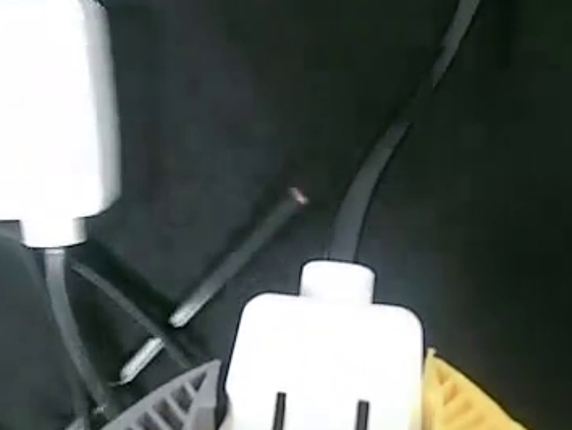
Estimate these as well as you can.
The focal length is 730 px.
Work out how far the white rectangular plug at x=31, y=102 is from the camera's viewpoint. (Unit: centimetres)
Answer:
Around 15.4cm.
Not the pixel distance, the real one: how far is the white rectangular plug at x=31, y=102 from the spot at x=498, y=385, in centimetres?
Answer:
Around 12.9cm.
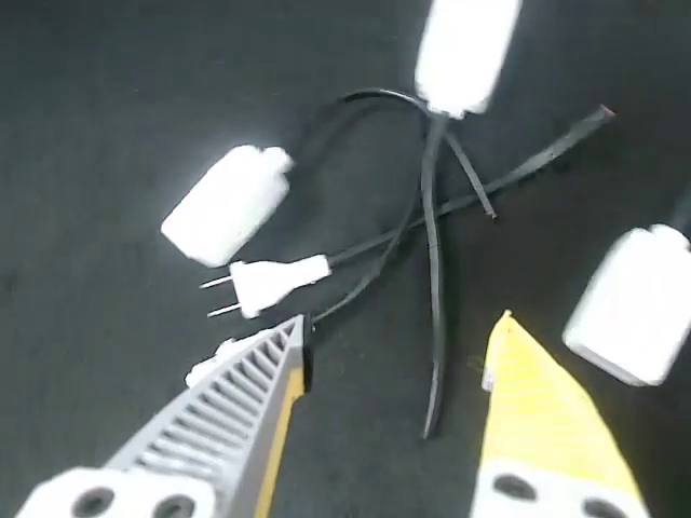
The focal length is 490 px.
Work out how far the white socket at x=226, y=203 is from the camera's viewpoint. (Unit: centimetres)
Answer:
Around 19.7cm.
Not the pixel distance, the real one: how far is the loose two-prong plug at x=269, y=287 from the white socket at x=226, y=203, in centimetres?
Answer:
Around 3.9cm.
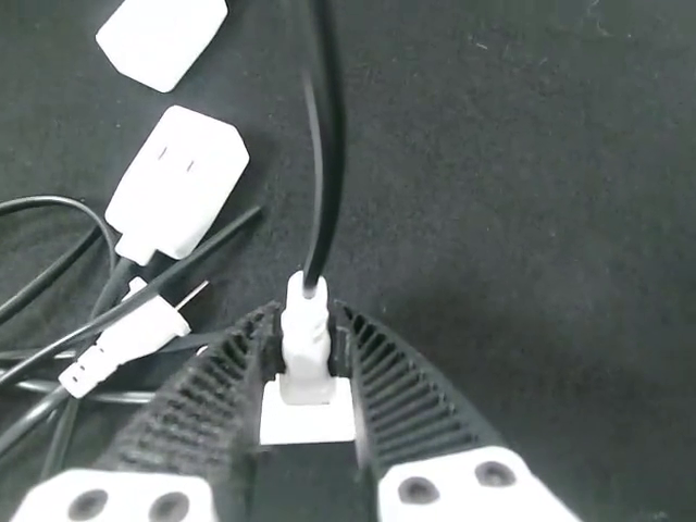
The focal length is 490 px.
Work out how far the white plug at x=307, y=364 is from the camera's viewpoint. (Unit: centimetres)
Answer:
Around 11.9cm.
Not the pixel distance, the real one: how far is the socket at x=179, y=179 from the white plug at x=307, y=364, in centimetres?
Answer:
Around 8.3cm.
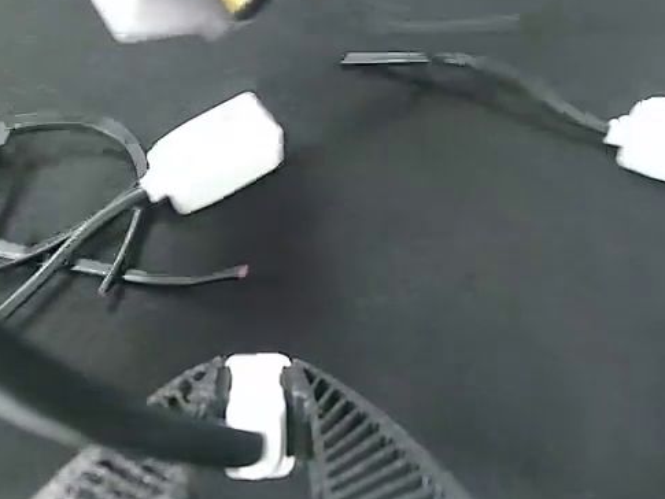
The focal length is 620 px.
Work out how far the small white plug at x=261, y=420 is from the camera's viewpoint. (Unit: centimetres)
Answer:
Around 11.3cm.
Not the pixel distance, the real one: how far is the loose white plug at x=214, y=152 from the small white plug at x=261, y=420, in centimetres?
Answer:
Around 15.2cm.
